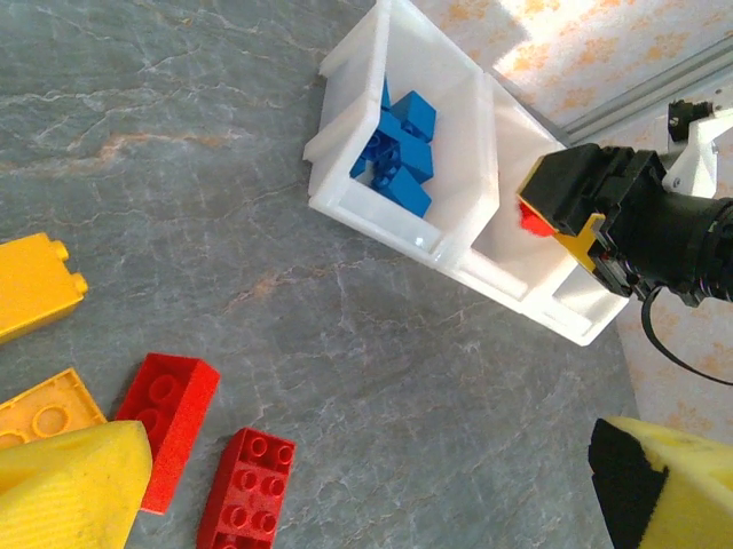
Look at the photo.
**Question:** Is point (282,217) nearer to the camera than point (583,137), or the other way round? Format: JSON
**Answer:** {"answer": "point (282,217)"}

**Question:** What distance is point (143,152) from the camera at in centimetres? Format: JSON
**Answer:** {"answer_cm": 25.4}

**Question:** What is the depth separation between point (275,421) and point (419,118), the farther of the two in centimetres? Format: JSON
**Answer:** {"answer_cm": 13.0}

**Question:** Give me the depth of point (99,189). I need it in centimetres. Format: JSON
**Answer:** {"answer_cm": 23.3}

**Question:** Calculate the distance from point (99,189) to point (282,217). I need it in centimetres. Format: JSON
**Answer:** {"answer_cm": 11.0}

**Question:** What distance is point (97,72) from the camera at in centimetres? Format: JSON
**Answer:** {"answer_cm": 25.0}

